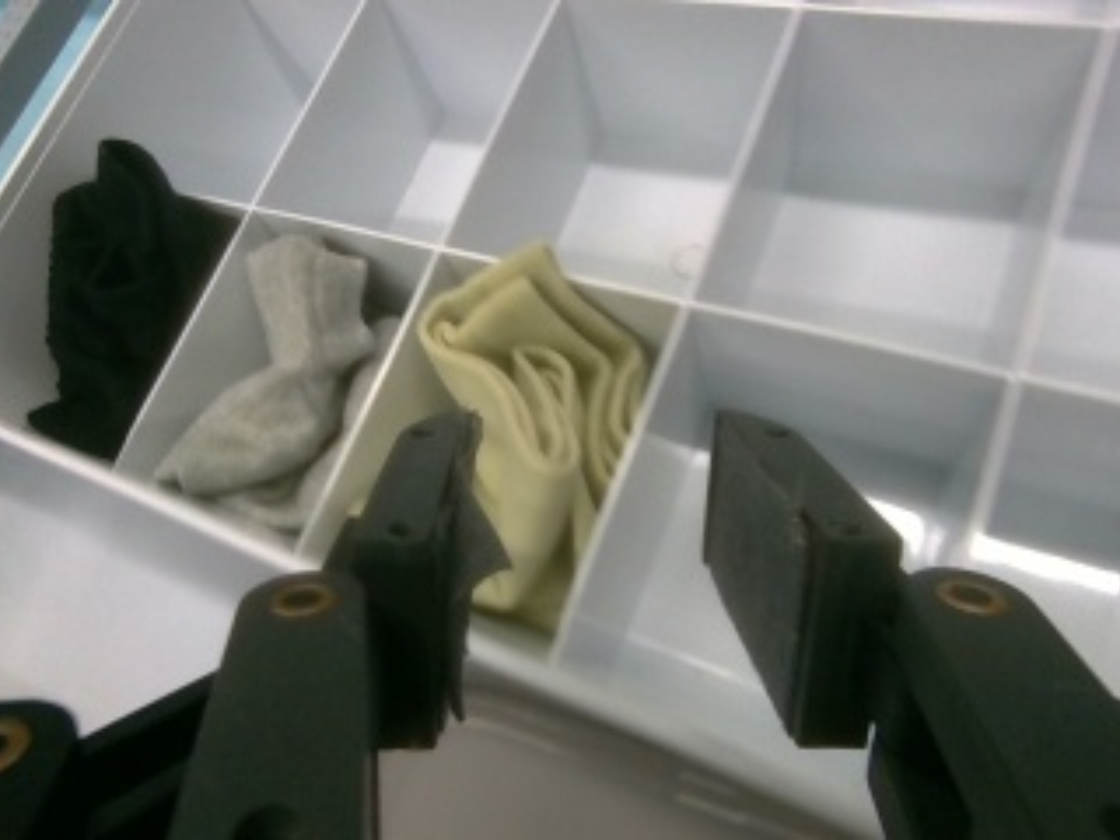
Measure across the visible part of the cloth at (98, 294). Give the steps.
Physical size ≈ 3.9 cm
Edges: (51, 269), (178, 336)
Size in pixels = sqrt((178 - 51)^2 + (336 - 269)^2) = 144 px
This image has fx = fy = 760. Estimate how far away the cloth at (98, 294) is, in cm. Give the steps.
Distance from the camera = focal length * physical size / size in pixels = 760 * 3.9 / 144 = 20.6 cm
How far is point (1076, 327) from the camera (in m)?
0.187
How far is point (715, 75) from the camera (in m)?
0.200
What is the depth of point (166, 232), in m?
0.198
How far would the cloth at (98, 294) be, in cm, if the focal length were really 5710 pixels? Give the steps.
Distance from the camera = focal length * physical size / size in pixels = 5710 * 3.9 / 144 = 154.6 cm
